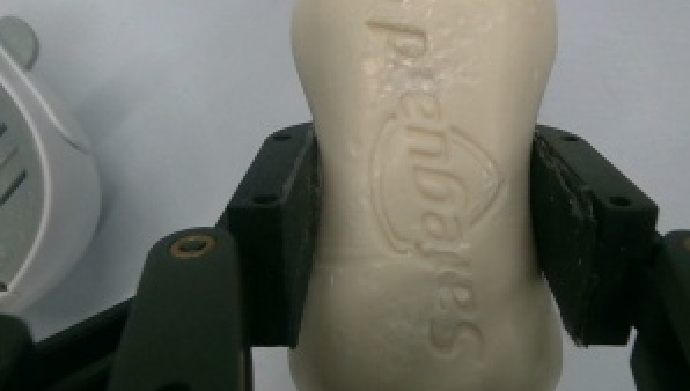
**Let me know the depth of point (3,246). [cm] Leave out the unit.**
17.1

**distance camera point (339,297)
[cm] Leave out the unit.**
7.9

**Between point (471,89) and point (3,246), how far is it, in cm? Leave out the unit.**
16.3

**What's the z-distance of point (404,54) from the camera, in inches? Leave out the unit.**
3.0

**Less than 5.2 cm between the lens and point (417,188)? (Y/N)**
N.

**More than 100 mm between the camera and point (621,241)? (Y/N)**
N.

